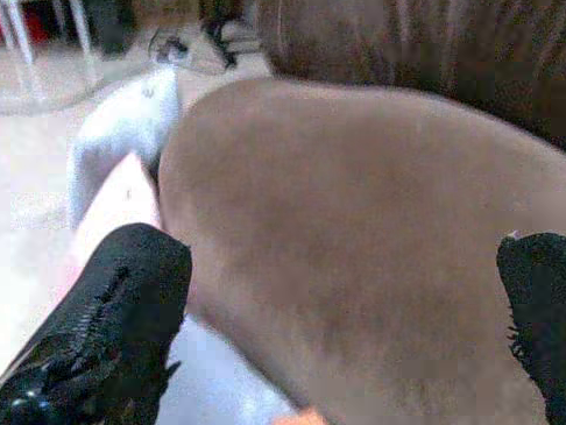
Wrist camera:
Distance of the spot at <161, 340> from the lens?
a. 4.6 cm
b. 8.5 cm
b
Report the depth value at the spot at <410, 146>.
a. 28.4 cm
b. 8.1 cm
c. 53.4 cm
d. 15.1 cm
c
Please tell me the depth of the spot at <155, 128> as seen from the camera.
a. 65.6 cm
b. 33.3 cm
a
